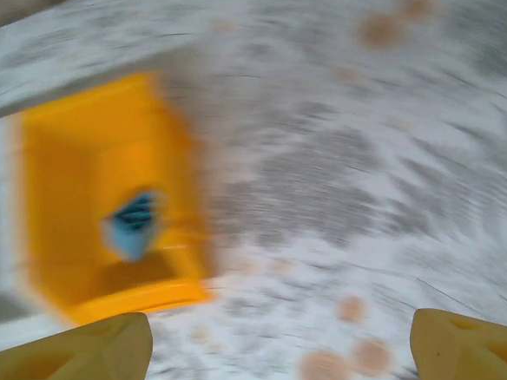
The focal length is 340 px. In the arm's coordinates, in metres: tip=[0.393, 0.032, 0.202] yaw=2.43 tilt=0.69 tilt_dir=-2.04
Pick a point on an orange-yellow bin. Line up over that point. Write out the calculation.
Orange-yellow bin: at (58, 206)
Spot straight below the gripper: (323, 292)
Offset right in the picture ≈ -0.211 m
Offset up in the picture ≈ 0.070 m
Picture right, in the arm's axes = (cos(yaw), sin(yaw)) = (cos(2.43), sin(2.43)) = (-0.757, 0.653)
Picture up, in the arm's axes = (-sin(yaw), cos(yaw)) = (-0.653, -0.757)
Move = offset right · picture right + offset up · picture up = -0.211 · (-0.757, 0.653) + 0.070 · (-0.653, -0.757) = (0.114, -0.191) m
Goal = tip + move = (0.393, 0.032) + (0.114, -0.191) = (0.507, -0.159) m
Distance to move = √(0.114² + (-0.191)²) = 0.222 m
Lined up before the move (within 0.02 m)? 0.222 ≥ 0.02, so no
